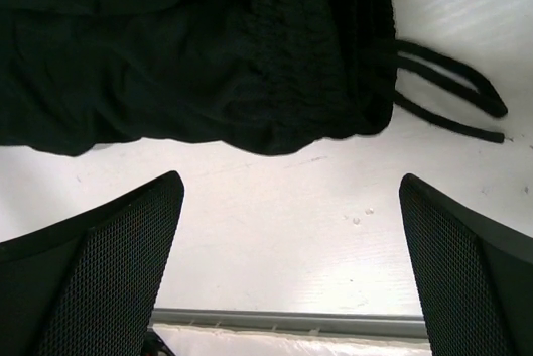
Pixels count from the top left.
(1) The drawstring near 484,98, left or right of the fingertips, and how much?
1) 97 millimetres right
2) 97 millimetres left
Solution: 1) 97 millimetres right
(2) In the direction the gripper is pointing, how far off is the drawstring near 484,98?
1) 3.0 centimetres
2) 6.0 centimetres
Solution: 2) 6.0 centimetres
